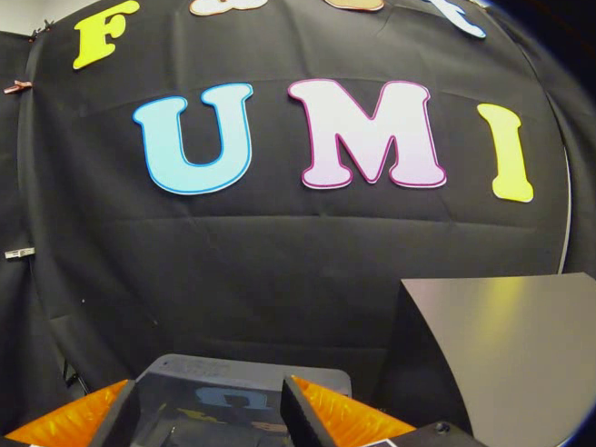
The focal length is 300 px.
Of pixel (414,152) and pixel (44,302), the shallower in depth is pixel (414,152).
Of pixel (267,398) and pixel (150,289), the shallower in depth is pixel (267,398).
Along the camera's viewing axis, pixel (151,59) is 66.2 centimeters out.
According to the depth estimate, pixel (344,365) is 70.0 centimeters from the camera.
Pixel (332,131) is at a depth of 64.5 centimeters.
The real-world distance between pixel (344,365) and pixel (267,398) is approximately 33.1 centimeters.
